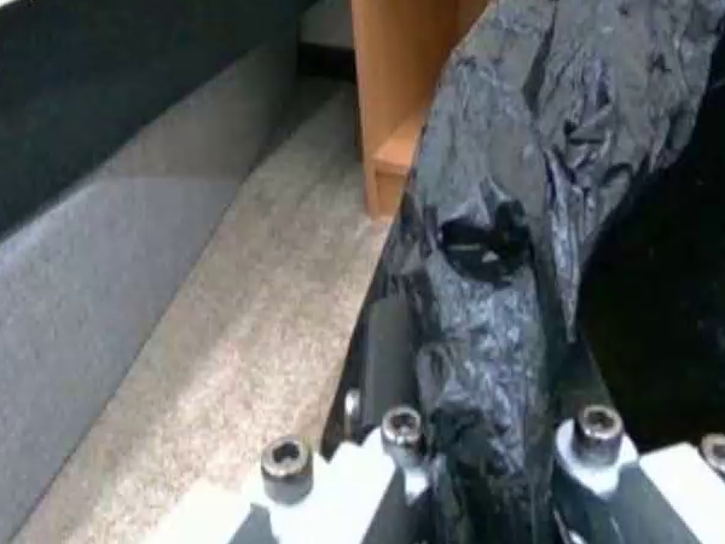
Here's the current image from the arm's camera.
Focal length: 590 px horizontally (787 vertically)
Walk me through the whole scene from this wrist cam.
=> A crumpled, shiny black plastic sheet or bag runs up the right side of the view, with white and dark gripper parts and metal socket-head bolts along the bottom edge. On the left there's a grey panel with a dark band above it, next to a beige carpeted floor. A piece of wooden furniture stands near the top center.
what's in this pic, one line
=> A close view past a gripper's bolts of crumpled black plastic, with beige carpet, a grey panel and a wooden furniture piece around it.
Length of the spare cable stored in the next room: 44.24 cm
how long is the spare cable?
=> The spare cable is 44.24 cm long.
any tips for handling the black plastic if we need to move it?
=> Pinch a loose fold gently and pull slowly so the thin plastic doesn't tear or snag.
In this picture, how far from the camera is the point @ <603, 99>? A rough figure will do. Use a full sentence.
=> The point @ <603, 99> has a depth from the camera of 120 millimetres.
